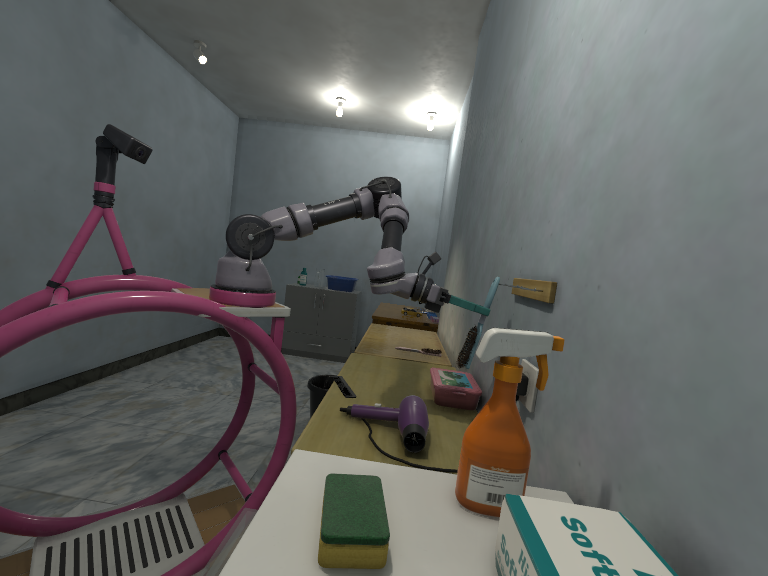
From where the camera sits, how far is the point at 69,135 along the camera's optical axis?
2.207 metres

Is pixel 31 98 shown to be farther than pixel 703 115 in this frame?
Yes

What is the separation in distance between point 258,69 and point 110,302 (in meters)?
3.026

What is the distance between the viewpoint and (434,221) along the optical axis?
412.6 cm

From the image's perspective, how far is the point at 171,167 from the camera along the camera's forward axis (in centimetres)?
315.7

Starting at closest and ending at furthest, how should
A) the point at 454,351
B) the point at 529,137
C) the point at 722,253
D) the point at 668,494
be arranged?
the point at 722,253 < the point at 668,494 < the point at 529,137 < the point at 454,351

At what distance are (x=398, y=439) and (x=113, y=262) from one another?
2.881 metres

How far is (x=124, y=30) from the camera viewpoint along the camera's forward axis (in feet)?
8.195

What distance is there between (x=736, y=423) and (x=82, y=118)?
10.707ft

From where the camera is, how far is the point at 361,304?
13.913 feet

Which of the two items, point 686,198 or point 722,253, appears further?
point 686,198

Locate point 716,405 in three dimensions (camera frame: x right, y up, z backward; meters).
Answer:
(0.284, -0.100, -0.295)

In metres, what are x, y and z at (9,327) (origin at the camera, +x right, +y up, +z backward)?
(-0.701, -0.074, -0.646)

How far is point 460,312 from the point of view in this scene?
1585 millimetres

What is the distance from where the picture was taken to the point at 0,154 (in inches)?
73.10

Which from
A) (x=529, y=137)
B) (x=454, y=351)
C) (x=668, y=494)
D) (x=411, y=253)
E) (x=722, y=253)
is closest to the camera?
(x=722, y=253)

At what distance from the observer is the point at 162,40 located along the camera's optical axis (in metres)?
2.749

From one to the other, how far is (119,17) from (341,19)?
5.310 feet

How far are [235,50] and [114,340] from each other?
2516 mm

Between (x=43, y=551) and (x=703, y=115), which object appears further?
(x=43, y=551)

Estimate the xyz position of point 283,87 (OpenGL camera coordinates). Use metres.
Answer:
(-0.954, 1.903, -3.277)

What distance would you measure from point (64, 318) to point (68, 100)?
7.731 ft

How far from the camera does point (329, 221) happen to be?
41.62 inches
